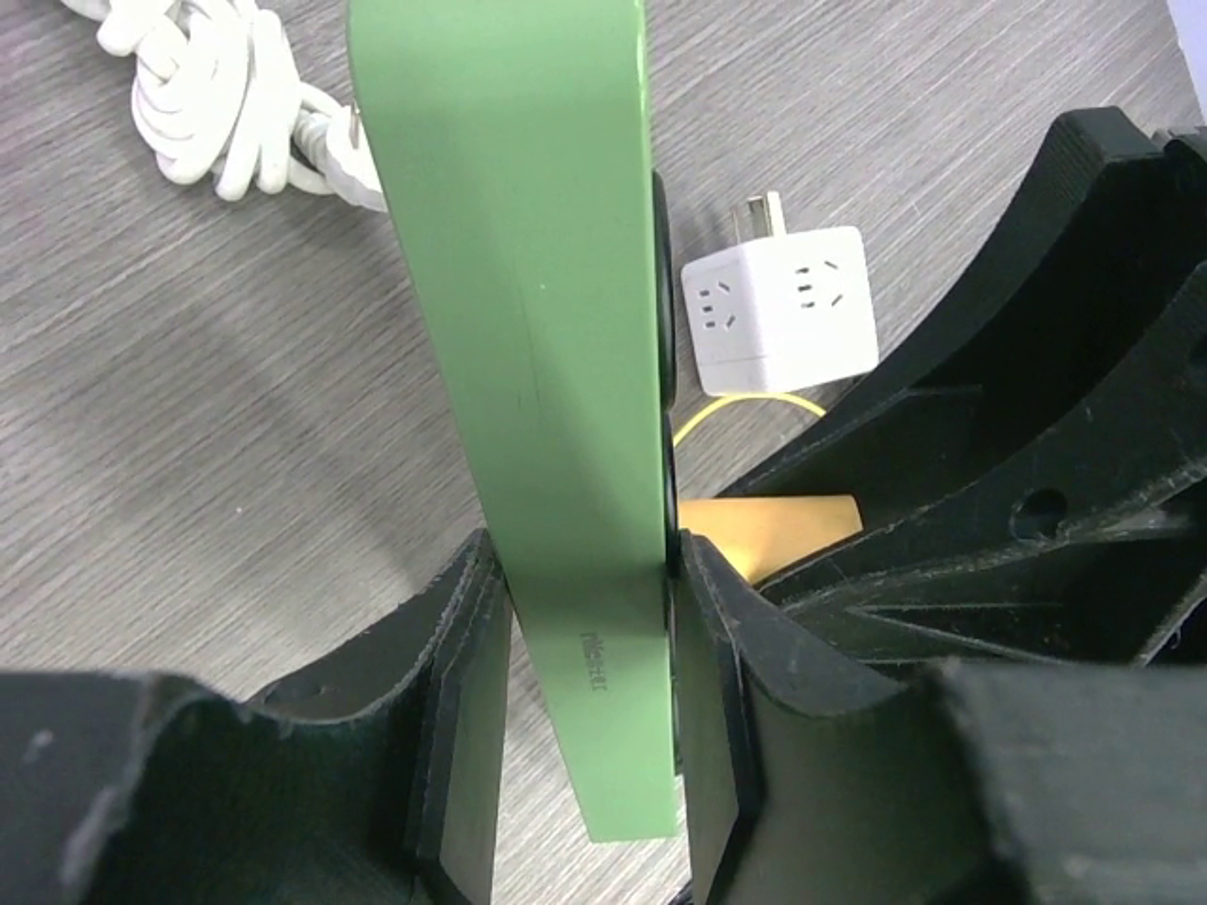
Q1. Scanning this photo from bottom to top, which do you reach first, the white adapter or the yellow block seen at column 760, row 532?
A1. The yellow block

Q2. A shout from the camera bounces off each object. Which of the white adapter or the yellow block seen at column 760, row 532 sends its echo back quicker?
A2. The yellow block

